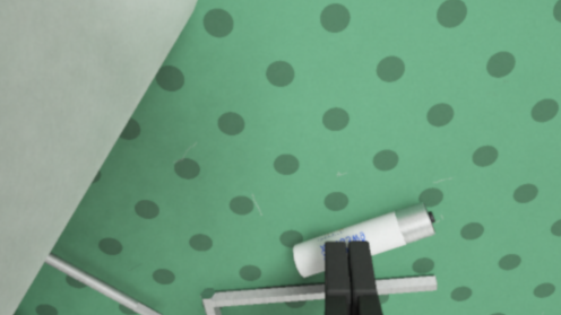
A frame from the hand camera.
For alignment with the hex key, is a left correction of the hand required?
yes
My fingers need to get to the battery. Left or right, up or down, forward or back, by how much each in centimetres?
0.8 to the right / 1.1 up / 0.5 forward
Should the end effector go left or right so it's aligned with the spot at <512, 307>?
right
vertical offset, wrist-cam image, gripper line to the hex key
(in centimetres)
1.9 down
